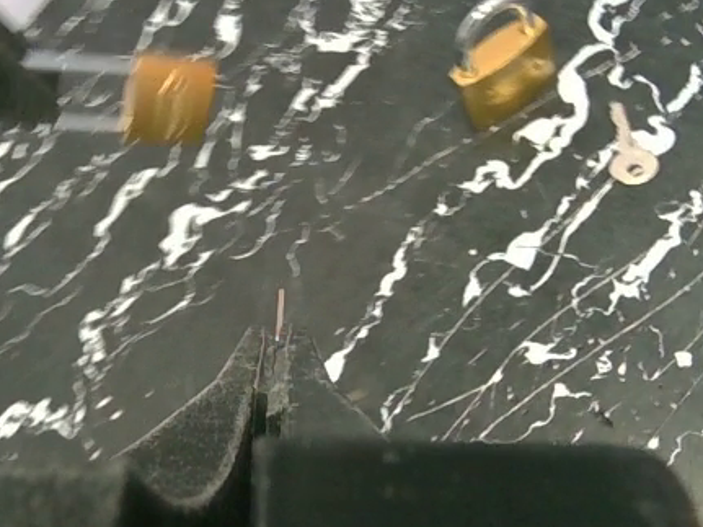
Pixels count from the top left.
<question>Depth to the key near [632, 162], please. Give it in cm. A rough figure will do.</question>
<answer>32 cm</answer>
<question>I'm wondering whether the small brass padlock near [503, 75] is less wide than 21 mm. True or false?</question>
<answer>False</answer>
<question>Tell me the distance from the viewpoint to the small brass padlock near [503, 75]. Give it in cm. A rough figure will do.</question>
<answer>33 cm</answer>
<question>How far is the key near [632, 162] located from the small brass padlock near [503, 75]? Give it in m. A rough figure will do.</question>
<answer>0.07 m</answer>
